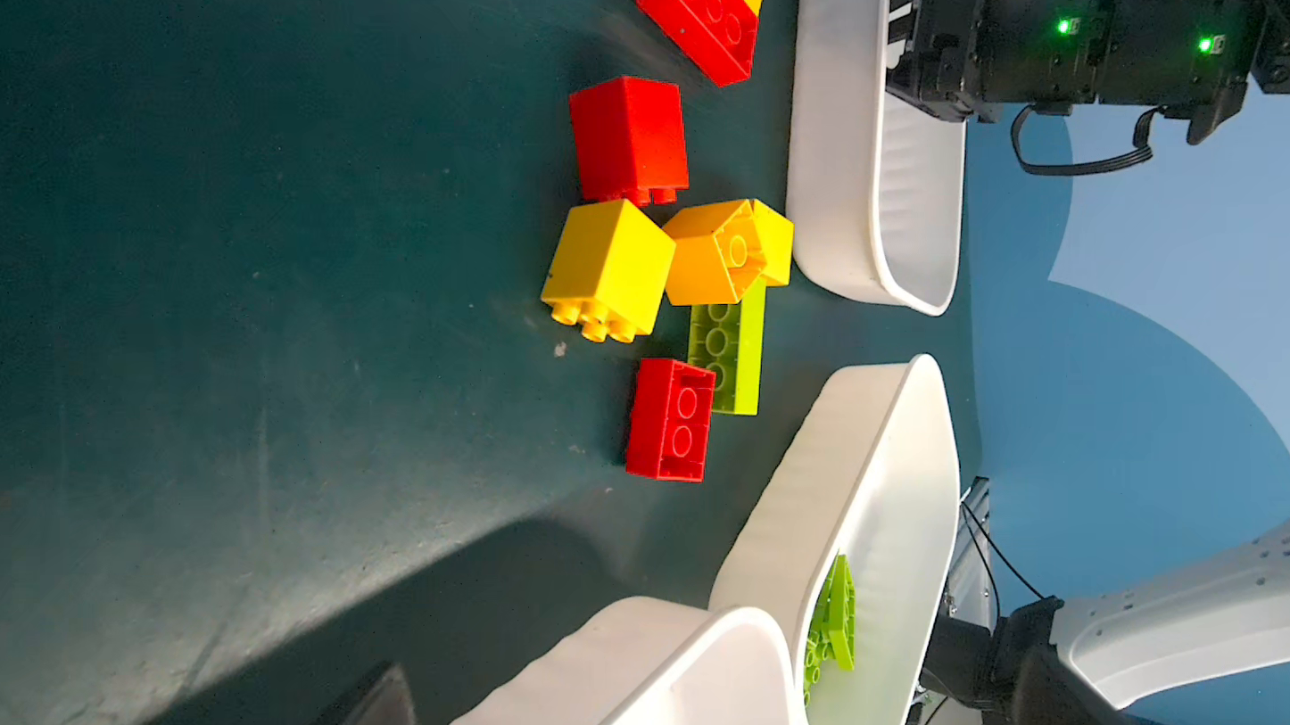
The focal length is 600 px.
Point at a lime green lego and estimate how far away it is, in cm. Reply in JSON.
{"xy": [728, 329], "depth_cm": 28.7}
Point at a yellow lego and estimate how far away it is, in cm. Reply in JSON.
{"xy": [609, 269], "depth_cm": 21.5}
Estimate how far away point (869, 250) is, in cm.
32.6
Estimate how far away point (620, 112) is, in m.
0.23
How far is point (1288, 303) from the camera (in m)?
0.60
